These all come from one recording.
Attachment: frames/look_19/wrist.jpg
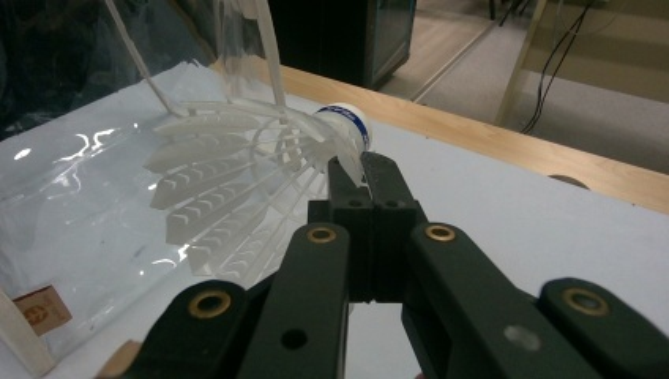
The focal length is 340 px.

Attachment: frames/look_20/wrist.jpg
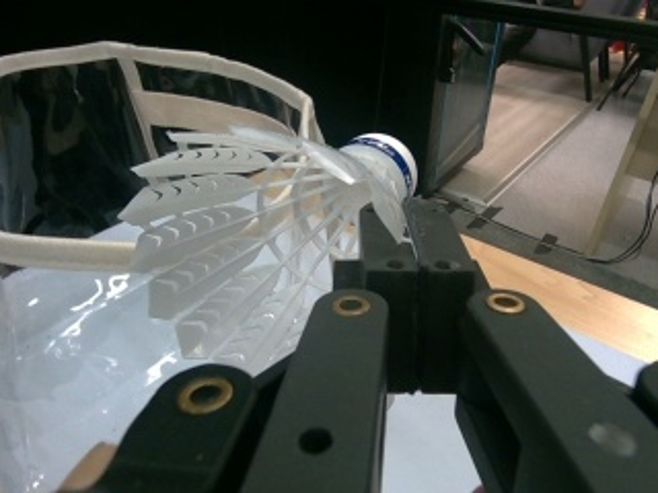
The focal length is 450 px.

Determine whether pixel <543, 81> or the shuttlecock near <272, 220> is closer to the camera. The shuttlecock near <272, 220>.
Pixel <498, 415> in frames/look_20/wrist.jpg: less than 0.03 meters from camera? Nope.
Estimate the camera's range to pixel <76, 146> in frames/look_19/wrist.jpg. Around 0.378 meters.
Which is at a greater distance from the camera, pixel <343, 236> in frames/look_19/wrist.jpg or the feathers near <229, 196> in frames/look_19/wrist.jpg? The feathers near <229, 196> in frames/look_19/wrist.jpg.
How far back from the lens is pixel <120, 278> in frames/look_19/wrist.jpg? Around 0.257 meters.
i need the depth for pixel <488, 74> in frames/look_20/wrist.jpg Around 1.823 meters.
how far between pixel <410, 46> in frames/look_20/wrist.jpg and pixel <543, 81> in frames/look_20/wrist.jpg Around 2.294 meters.
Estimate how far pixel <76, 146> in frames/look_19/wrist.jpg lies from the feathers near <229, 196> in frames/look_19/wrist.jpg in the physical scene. Around 0.327 meters.
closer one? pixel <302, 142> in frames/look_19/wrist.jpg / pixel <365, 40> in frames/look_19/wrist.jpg Pixel <302, 142> in frames/look_19/wrist.jpg.
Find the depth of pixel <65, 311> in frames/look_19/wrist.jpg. Around 0.206 meters.
